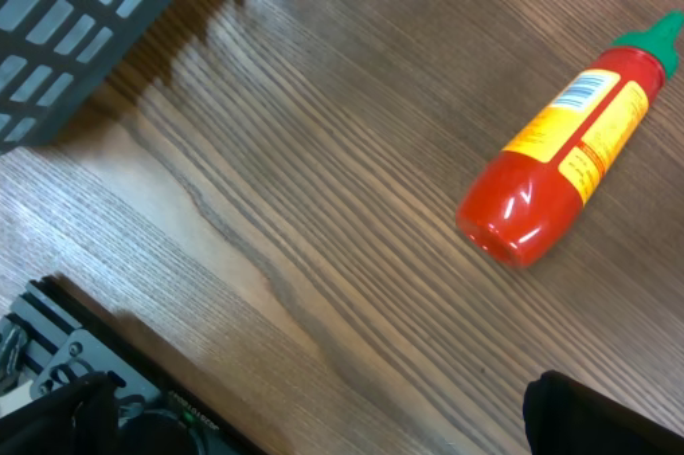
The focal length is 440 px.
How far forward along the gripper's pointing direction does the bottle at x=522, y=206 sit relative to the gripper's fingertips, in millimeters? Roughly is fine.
165 millimetres or so.
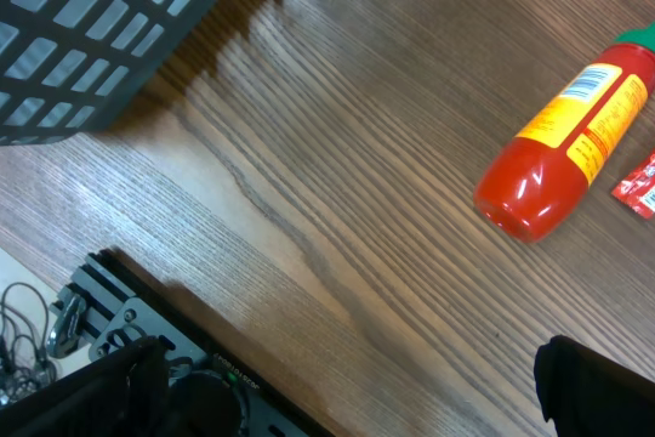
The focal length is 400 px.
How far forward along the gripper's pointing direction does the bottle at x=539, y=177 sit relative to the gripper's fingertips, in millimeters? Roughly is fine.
167 millimetres or so.
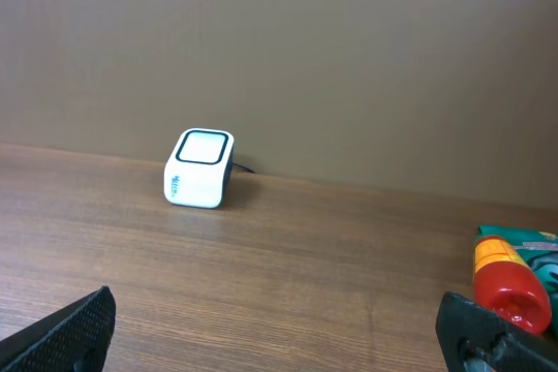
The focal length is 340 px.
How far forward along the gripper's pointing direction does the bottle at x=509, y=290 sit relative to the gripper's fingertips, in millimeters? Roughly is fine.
172 millimetres or so.
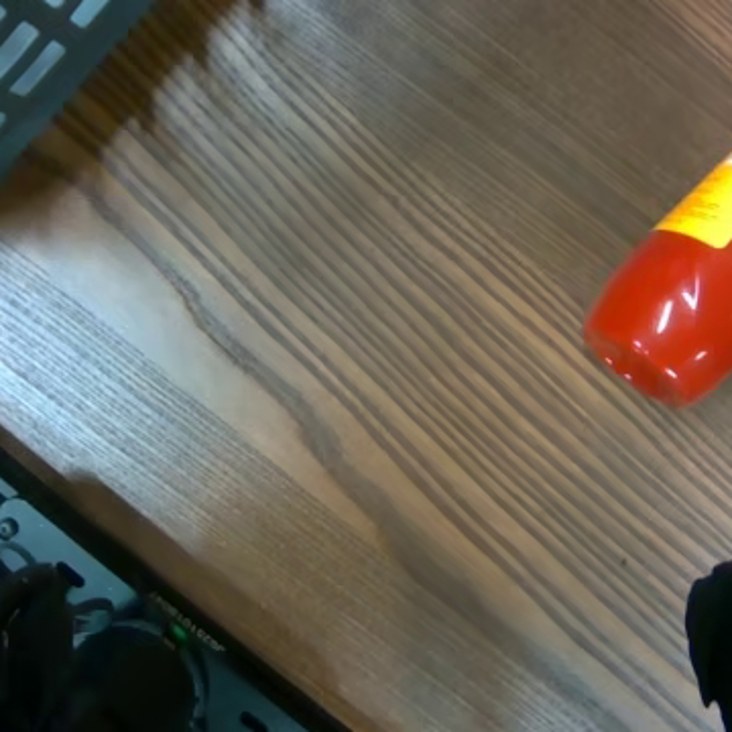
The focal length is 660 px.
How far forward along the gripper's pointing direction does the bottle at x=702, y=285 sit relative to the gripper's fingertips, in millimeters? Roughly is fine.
168 millimetres or so.
